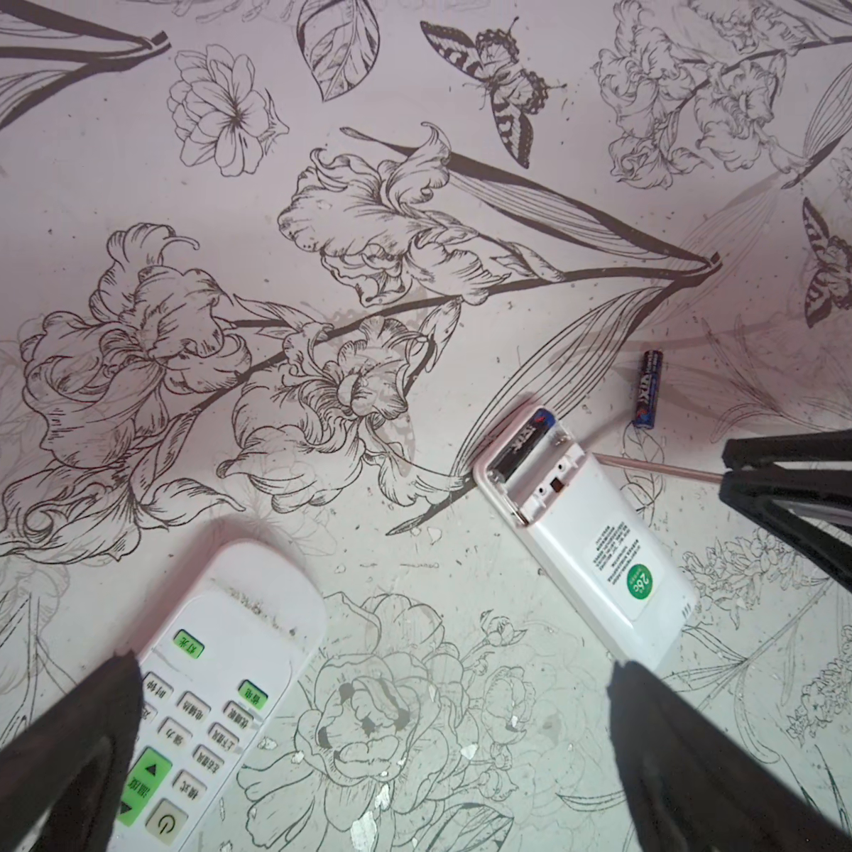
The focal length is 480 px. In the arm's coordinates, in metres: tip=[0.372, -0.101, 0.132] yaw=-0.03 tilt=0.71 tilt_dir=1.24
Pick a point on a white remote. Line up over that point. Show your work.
White remote: at (225, 658)
Spot straight below the gripper: (301, 606)
Error right in the picture ≈ -0.029 m
Error up in the picture ≈ -0.017 m
Picture right, in the arm's axes = (cos(yaw), sin(yaw)) = (cos(-0.03), sin(-0.03)) = (1.000, -0.030)
Picture up, in the arm's axes = (-sin(yaw), cos(yaw)) = (0.030, 1.000)
Move = error right * picture right + error up * picture up = -0.029 * (1.000, -0.030) + (-0.017) * (0.030, 1.000) = (-0.030, -0.016) m
Goal = tip + move = (0.372, -0.101) + (-0.030, -0.016) = (0.342, -0.117) m
Length of the move = sqrt((-0.030)^2 + (-0.016)^2) = 0.034 m
Lined up to begin with (within 0.02 m)? 0.034 >= 0.02, so no
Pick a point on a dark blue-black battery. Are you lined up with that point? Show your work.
Dark blue-black battery: at (651, 365)
Spot straight below the gripper: (301, 606)
Error right in the picture ≈ 0.196 m
Error up in the picture ≈ 0.113 m
Picture right, in the arm's axes = (cos(yaw), sin(yaw)) = (cos(-0.03), sin(-0.03)) = (1.000, -0.030)
Picture up, in the arm's axes = (-sin(yaw), cos(yaw)) = (0.030, 1.000)
Move = error right * picture right + error up * picture up = 0.196 * (1.000, -0.030) + 0.113 * (0.030, 1.000) = (0.199, 0.107) m
Goal = tip + move = (0.372, -0.101) + (0.199, 0.107) = (0.571, 0.006) m
Length of the move = sqrt(0.199^2 + 0.107^2) = 0.226 m
Lined up (within 0.02 m)? 0.226 >= 0.02, so no
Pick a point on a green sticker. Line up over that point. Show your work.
Green sticker: at (637, 581)
Spot straight below the gripper: (301, 606)
Error right in the picture ≈ 0.165 m
Error up in the picture ≈ 0.004 m
Picture right, in the arm's axes = (cos(yaw), sin(yaw)) = (cos(-0.03), sin(-0.03)) = (1.000, -0.030)
Picture up, in the arm's axes = (-sin(yaw), cos(yaw)) = (0.030, 1.000)
Move = error right * picture right + error up * picture up = 0.165 * (1.000, -0.030) + 0.004 * (0.030, 1.000) = (0.165, -0.001) m
Goal = tip + move = (0.372, -0.101) + (0.165, -0.001) = (0.537, -0.102) m
Length of the move = sqrt(0.165^2 + (-0.001)^2) = 0.165 m
Lined up to begin with (within 0.02 m)? 0.165 >= 0.02, so no
